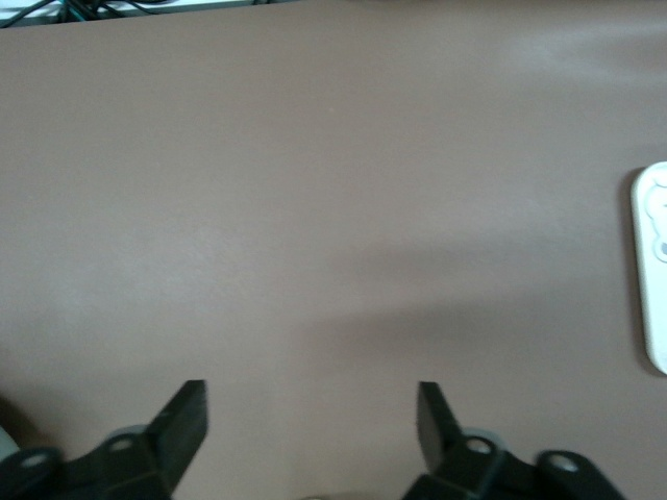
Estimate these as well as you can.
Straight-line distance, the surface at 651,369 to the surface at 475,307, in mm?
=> 199 millimeters
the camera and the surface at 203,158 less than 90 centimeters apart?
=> Yep
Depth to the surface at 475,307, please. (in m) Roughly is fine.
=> 0.40 meters
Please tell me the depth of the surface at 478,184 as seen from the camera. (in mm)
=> 409 millimeters
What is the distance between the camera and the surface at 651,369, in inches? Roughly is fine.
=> 16 inches
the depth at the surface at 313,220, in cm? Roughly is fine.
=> 40 centimeters
